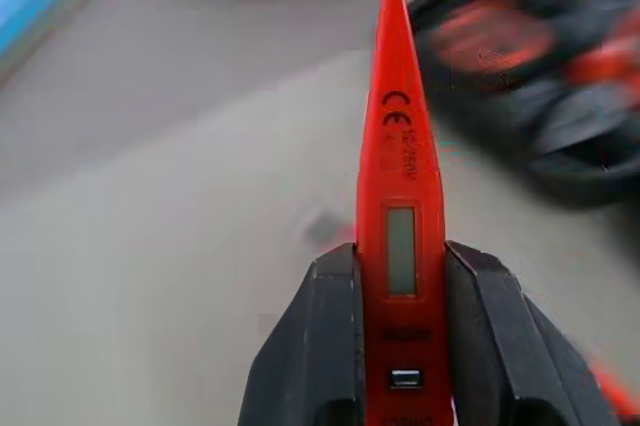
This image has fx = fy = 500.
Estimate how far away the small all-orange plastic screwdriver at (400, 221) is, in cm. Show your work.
True size ≈ 1.5 cm
Endpoints: (357, 223), (443, 220)
Size in the image = √((443 − 357)² + (223 − 220)²) = 86 px
Depth = focal length × true size ÷ size in the image = 500 × 1.5 ÷ 86 = 8.7 cm
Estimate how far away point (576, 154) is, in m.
0.198
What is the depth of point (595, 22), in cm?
23.0
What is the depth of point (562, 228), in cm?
18.9
